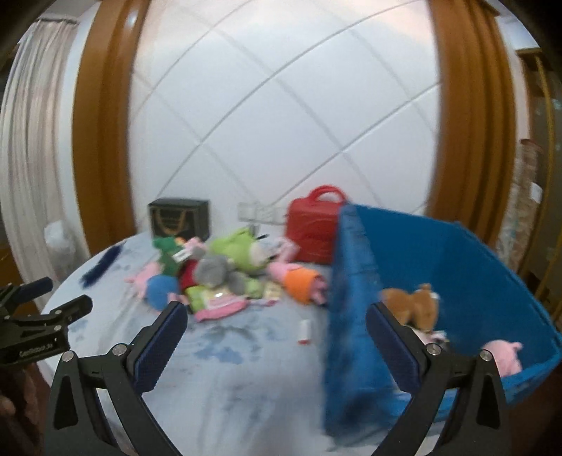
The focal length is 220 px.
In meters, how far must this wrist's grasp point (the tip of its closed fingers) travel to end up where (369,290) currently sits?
0.152

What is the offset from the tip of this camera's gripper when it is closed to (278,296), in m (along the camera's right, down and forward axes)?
(0.004, 0.134, 0.504)

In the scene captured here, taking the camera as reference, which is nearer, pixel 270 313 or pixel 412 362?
pixel 412 362

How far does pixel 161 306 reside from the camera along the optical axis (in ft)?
1.650

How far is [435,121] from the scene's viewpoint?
65.1 cm

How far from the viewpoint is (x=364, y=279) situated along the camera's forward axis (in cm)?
25.7

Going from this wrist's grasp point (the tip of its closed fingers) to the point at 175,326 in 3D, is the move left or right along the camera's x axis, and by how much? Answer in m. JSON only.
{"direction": "left", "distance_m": 0.051}

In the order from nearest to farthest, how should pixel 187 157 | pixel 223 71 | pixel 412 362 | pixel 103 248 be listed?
pixel 412 362 < pixel 223 71 < pixel 187 157 < pixel 103 248

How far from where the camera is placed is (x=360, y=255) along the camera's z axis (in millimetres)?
302

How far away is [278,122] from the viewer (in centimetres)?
77.0

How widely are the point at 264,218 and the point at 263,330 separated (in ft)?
1.724

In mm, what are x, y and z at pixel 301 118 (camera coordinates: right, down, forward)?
(98, -473, 753)

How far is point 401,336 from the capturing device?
75mm

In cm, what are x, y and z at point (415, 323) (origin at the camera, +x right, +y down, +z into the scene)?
(32.3, 19.5, 40.0)

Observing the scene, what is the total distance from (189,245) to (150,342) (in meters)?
0.599

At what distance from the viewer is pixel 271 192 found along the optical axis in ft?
2.932

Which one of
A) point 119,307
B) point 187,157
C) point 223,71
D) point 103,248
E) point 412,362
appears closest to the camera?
point 412,362

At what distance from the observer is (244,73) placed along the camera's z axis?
0.686 m

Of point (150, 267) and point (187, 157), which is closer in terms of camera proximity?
point (150, 267)

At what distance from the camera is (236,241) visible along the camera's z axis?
0.635m

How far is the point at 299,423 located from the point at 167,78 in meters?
1.291

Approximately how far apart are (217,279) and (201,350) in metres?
0.189

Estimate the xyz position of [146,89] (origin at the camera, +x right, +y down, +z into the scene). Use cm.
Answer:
(-63.6, -73.3, 72.3)

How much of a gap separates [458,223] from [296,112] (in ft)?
2.311

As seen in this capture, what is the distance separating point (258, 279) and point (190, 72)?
929 millimetres

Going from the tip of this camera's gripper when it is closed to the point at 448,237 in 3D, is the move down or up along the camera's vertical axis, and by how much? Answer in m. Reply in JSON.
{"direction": "up", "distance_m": 0.043}

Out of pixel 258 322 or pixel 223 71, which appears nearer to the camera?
pixel 258 322
